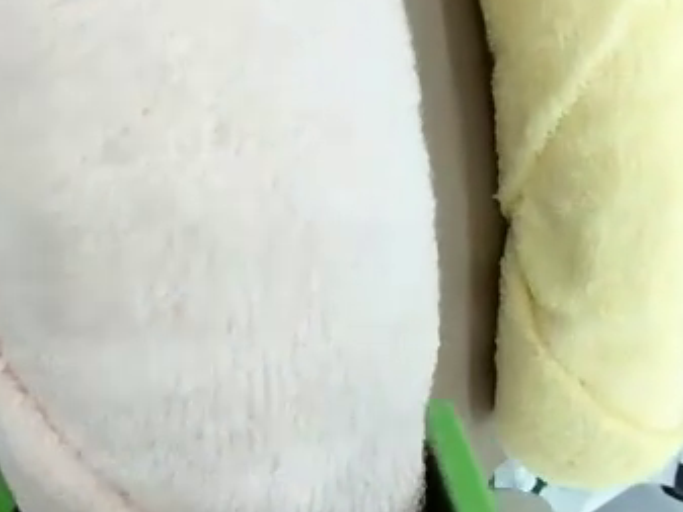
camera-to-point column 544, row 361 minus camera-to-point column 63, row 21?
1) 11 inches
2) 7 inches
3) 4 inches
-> 2)
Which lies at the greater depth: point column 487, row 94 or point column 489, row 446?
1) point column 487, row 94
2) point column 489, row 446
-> 2)
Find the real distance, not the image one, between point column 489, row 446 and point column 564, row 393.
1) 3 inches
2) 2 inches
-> 1)
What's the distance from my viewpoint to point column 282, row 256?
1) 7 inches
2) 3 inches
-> 2)
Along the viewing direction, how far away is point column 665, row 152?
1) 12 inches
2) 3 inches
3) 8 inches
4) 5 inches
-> 3)
